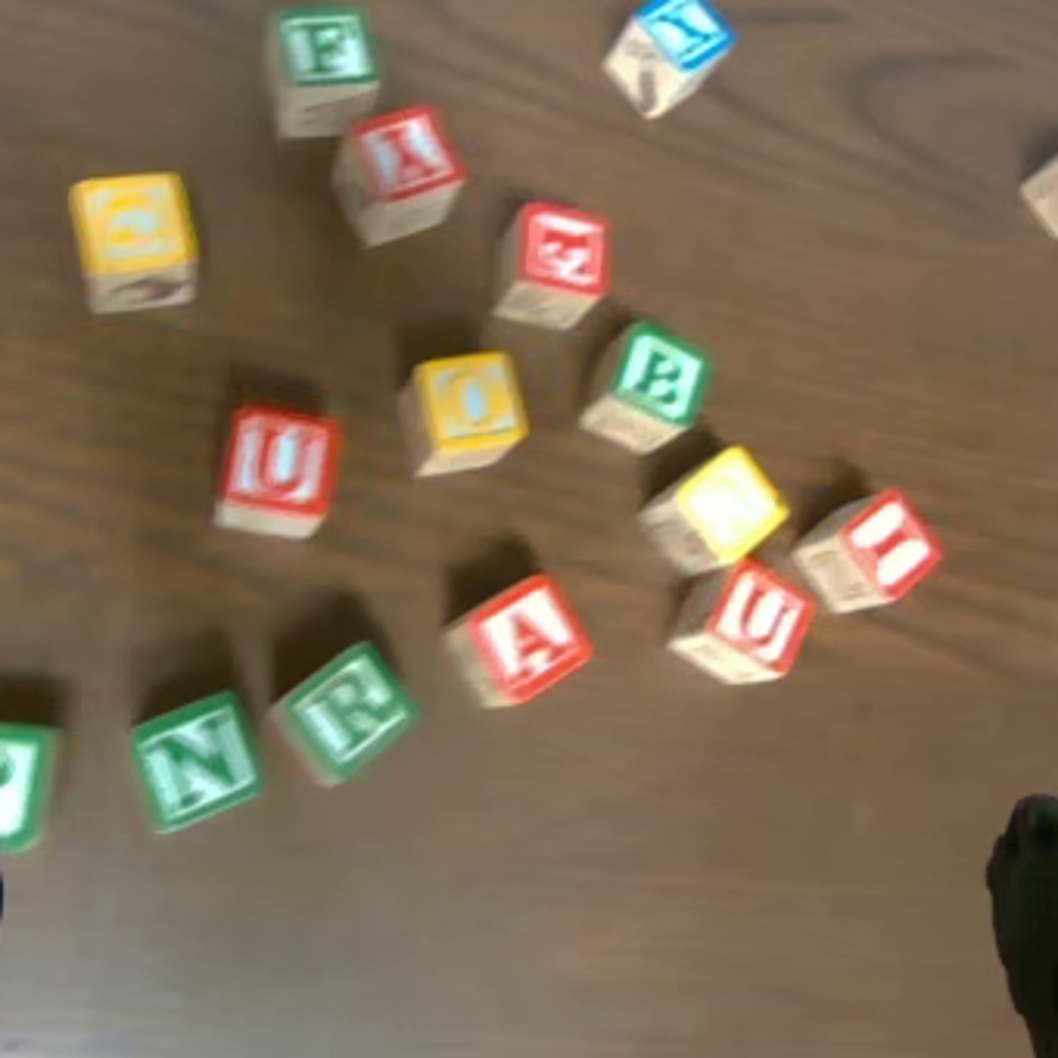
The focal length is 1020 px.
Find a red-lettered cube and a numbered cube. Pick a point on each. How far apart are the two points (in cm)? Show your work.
Red-lettered cube: at (275, 493), depth ≈ 29.3 cm
Numbered cube: at (129, 213), depth ≈ 29.9 cm
Offset across the image ≈ 9.4 cm
Depth offset = 29.9 - 29.3 = 0.6 cm
Straight-line distance = sqrt(offset across the image^2 + depth offset^2) = sqrt(9.4^2 + 0.6^2) = 9.4 cm
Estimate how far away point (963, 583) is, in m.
0.391
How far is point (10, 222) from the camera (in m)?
0.319
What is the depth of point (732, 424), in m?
0.378
